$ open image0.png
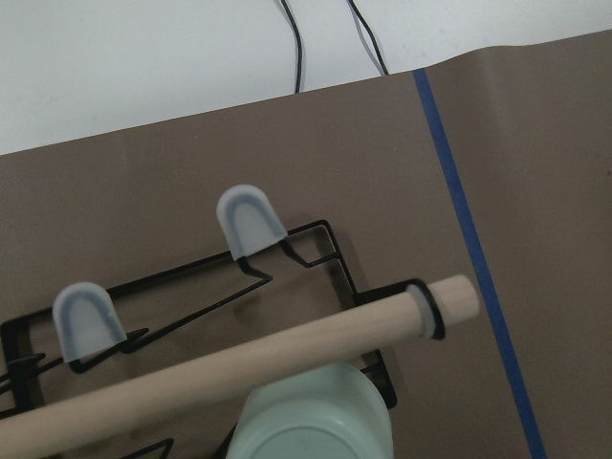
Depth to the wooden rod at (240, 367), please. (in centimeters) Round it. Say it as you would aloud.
Thirteen centimetres.

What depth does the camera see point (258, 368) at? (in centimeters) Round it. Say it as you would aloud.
Thirteen centimetres.

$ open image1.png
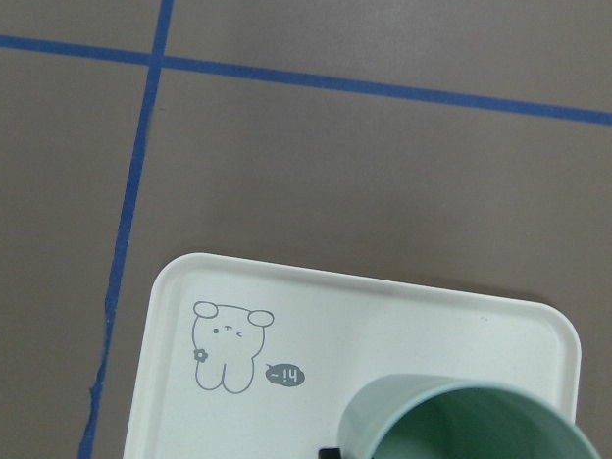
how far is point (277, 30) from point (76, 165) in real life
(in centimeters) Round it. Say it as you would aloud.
Nineteen centimetres.

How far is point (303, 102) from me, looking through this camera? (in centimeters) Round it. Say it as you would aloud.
Thirty-five centimetres.

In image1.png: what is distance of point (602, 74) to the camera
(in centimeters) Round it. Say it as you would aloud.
Thirty-five centimetres.

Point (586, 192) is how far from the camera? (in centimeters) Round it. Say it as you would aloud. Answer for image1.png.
Thirty-four centimetres.

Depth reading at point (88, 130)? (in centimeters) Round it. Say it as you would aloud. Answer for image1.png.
Thirty-five centimetres.

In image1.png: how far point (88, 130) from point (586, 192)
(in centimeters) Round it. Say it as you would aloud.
Thirty-nine centimetres.

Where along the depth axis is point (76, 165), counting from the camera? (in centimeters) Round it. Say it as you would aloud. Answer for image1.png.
Thirty-five centimetres.

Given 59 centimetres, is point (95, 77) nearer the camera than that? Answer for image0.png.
Yes.

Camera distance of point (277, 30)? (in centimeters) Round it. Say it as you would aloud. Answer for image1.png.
Thirty-six centimetres.

